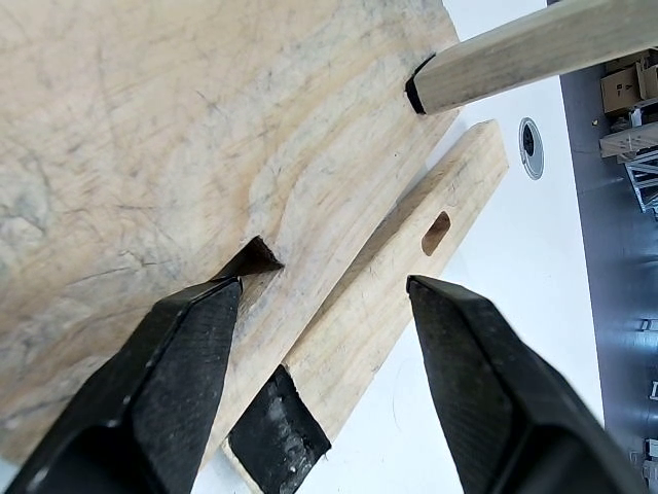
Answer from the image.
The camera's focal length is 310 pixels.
Length of the straight line joining the loose leg located at 391,298 and the surface at 290,472?
8.0 cm

Estimate the camera's range to the surface at 406,262.
15.2 cm

Order the surface at 330,315 and the loose leg located at 391,298 by distance to the camera: which is closest?
The surface at 330,315

I'd like the distance from the camera to the surface at 176,35.
9.1 cm

Estimate the camera's range to the surface at 81,93.
7.9 cm

depth of the surface at 290,472
11.4 cm

